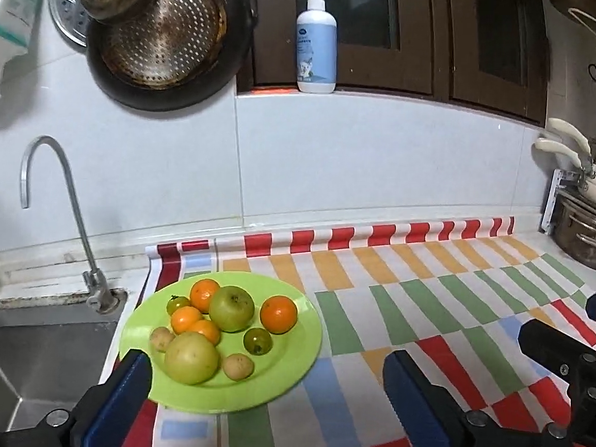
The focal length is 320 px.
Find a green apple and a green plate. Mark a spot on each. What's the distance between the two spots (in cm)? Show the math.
Green apple: at (232, 306), depth ~ 33.0 cm
Green plate: at (295, 350), depth ~ 31.2 cm
Gap in the image plane ~ 7.8 cm
Depth gap = 33.0 - 31.2 = 1.8 cm
Total distance = sqrt(gap in the image plane**2 + depth gap**2) = sqrt(7.8**2 + 1.8**2) = 8.0 cm
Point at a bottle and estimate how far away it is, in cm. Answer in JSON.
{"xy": [315, 24], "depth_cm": 35.4}
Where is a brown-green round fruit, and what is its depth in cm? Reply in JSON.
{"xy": [258, 343], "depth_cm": 31.0}
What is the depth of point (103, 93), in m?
0.36
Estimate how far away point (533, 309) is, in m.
0.34
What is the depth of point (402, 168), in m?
0.48
